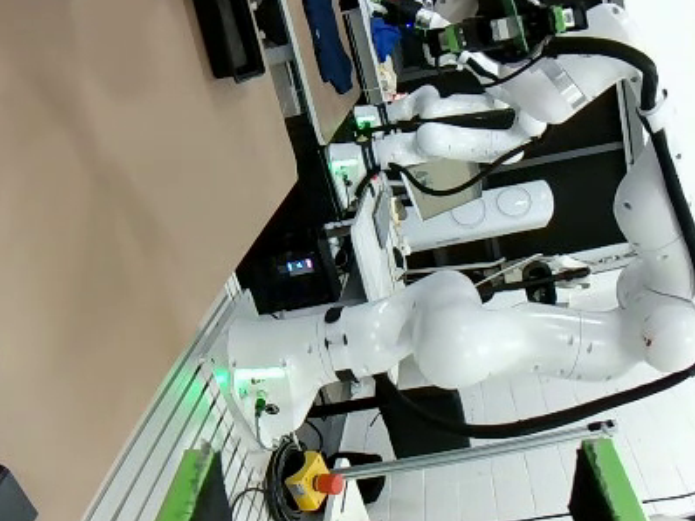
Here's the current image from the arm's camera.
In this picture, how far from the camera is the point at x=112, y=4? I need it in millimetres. Its depth is about 509 millimetres.
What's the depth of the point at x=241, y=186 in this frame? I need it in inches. About 30.4 inches from the camera.
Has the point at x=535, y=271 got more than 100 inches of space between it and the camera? No.
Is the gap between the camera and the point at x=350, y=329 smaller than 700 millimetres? No.
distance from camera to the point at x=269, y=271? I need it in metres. The camera is 2.729 metres from the point at x=269, y=271.
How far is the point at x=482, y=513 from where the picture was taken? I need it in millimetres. 3080 millimetres.
